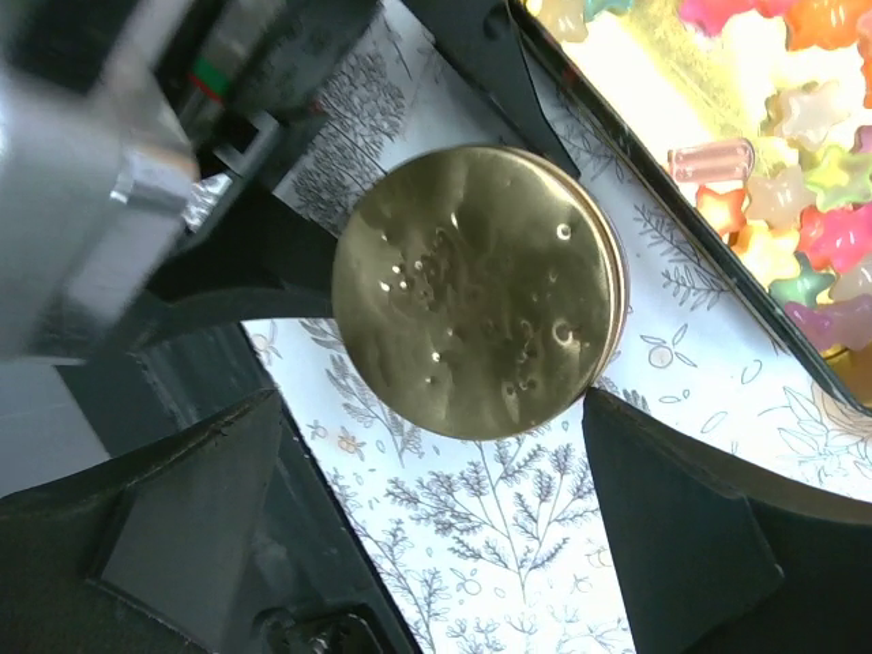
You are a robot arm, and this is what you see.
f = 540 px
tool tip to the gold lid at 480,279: 0.036 m
